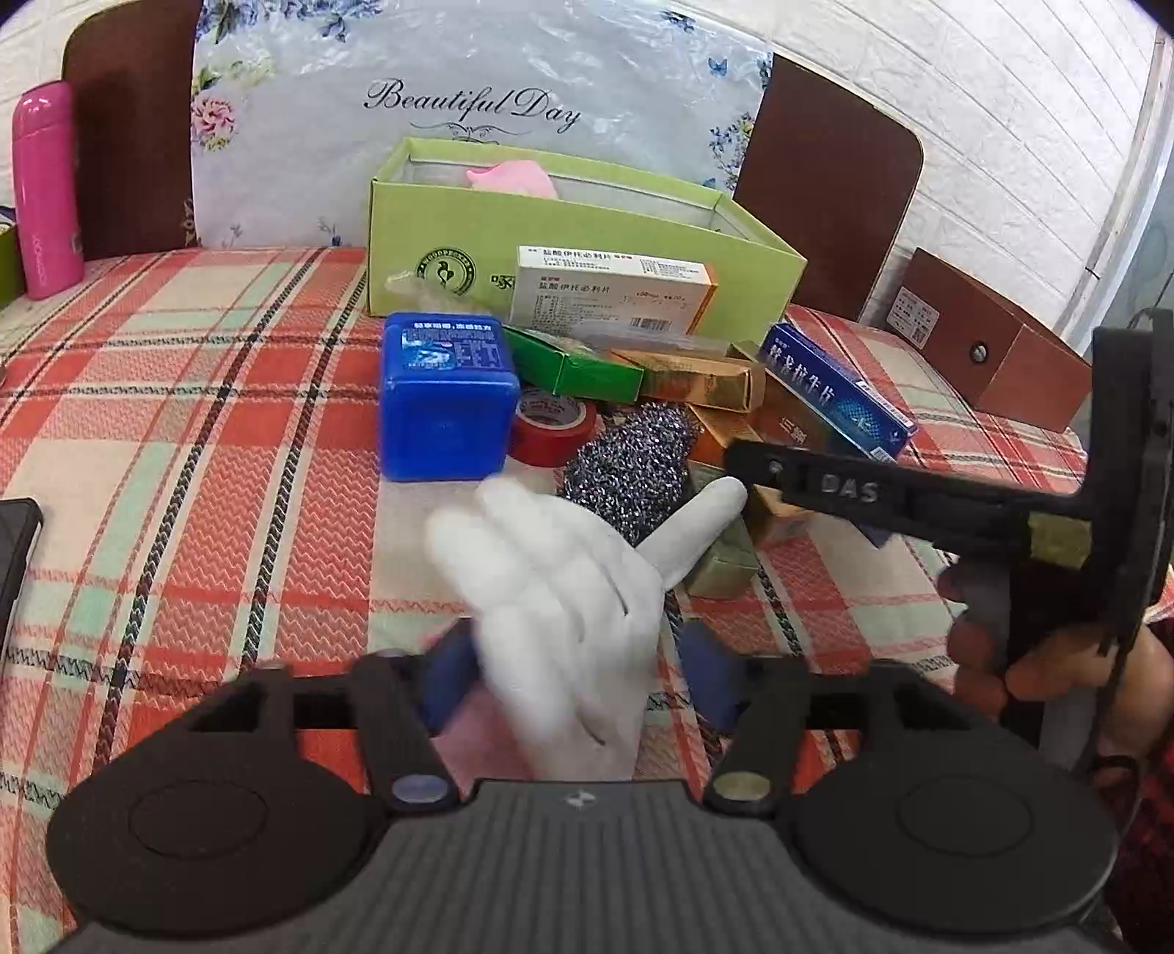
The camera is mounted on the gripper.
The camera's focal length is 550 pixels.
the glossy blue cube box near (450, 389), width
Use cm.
5.3
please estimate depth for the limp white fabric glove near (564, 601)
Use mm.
141
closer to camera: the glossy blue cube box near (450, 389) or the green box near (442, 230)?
glossy blue cube box
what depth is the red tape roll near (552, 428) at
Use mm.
243
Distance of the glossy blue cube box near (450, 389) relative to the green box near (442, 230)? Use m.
0.136
